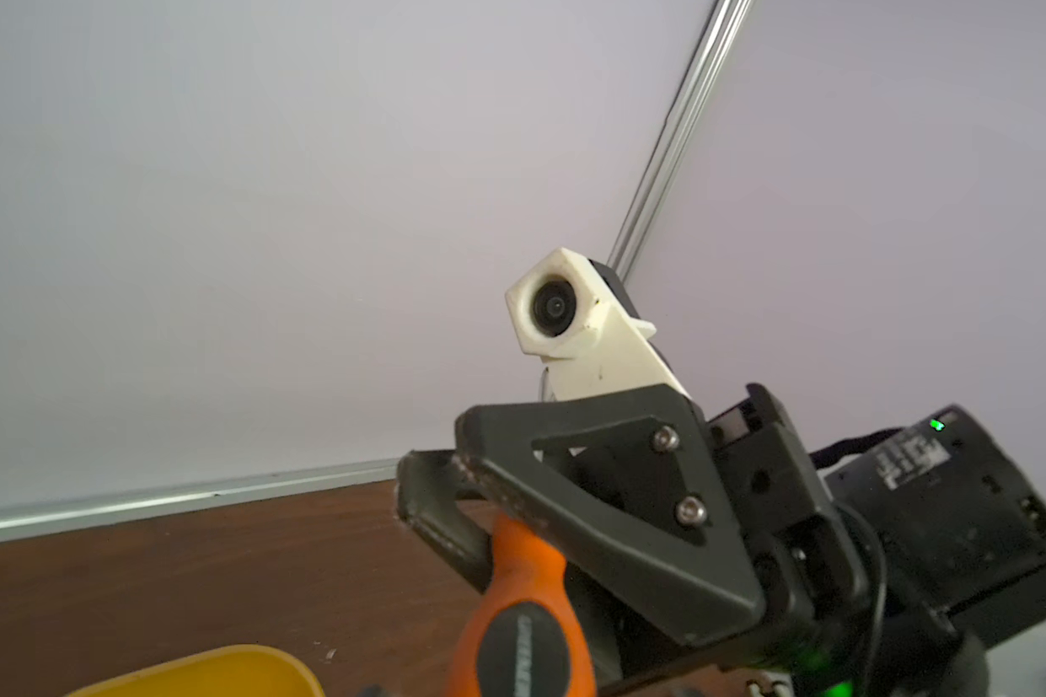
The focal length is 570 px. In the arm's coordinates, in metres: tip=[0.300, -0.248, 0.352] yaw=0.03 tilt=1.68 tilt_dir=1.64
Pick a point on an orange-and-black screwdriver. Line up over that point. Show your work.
Orange-and-black screwdriver: pixel (519, 668)
Where the gripper would land: (522, 693)
Offset right in the picture ≈ -0.005 m
Offset up in the picture ≈ -0.007 m (as if seen from straight overhead; perspective puts the point's pixel above the landing spot)
Picture right, in the arm's axes = (cos(yaw), sin(yaw)) = (cos(0.03), sin(0.03)) = (1.000, 0.030)
Picture up, in the arm's axes = (-sin(yaw), cos(yaw)) = (-0.030, 1.000)
Move = offset right × picture right + offset up × picture up = -0.005 × (1.000, 0.030) + (-0.007) × (-0.030, 1.000) = (-0.005, -0.007) m
New position = tip + move = (0.300, -0.248) + (-0.005, -0.007) = (0.295, -0.255) m
Length of the move = √((-0.005)² + (-0.007)²) = 0.009 m
Already lined up (within 0.02 m)? 0.009 < 0.02, so yes
